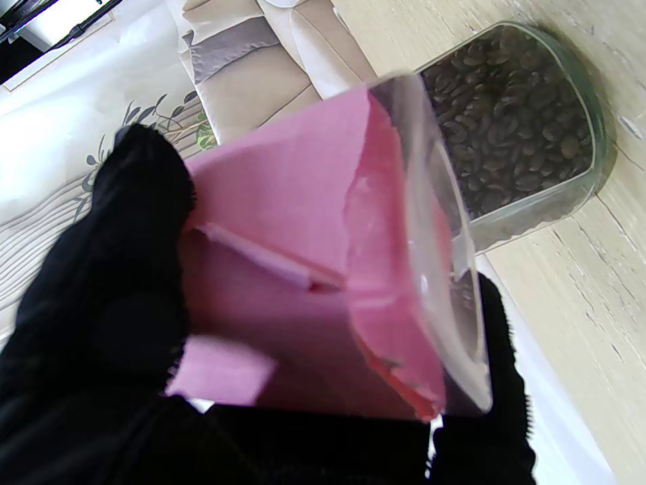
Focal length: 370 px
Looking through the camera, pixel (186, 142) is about 69.5 centimetres away.
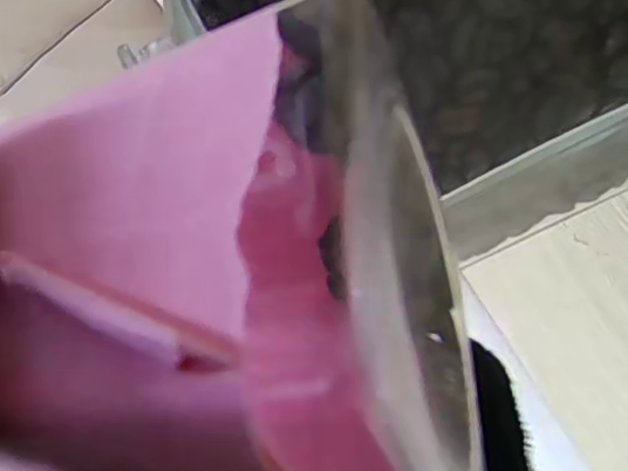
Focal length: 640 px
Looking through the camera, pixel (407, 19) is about 15.6 centimetres away.
